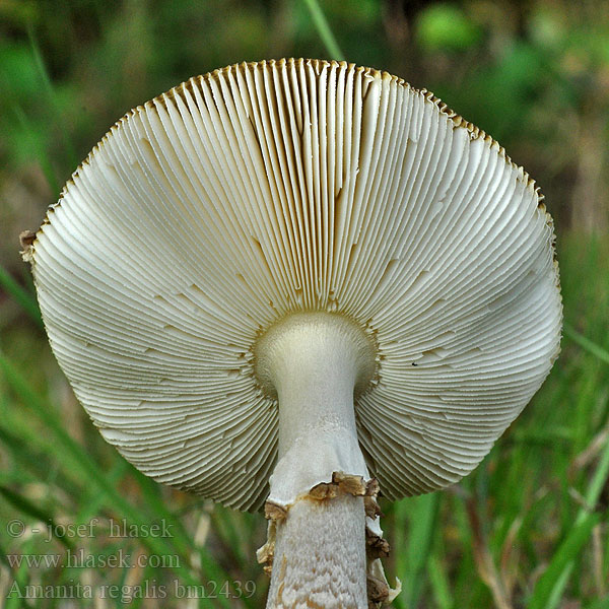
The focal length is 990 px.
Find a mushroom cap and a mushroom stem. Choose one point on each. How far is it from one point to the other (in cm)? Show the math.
Mushroom cap: pixel (285, 247), depth ≈ 24.1 cm
Mushroom stem: pixel (318, 459), depth ≈ 23.2 cm
Gap in the image plane ≈ 5.1 cm
Depth gap = 24.1 - 23.2 = 0.9 cm
Total distance = sqrt(gap in the image plane^2 + depth gap^2) = sqrt(5.1^2 + 0.9^2) = 5.2 cm
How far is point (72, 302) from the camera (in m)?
0.247
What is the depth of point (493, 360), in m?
0.265
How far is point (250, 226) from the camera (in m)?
0.236
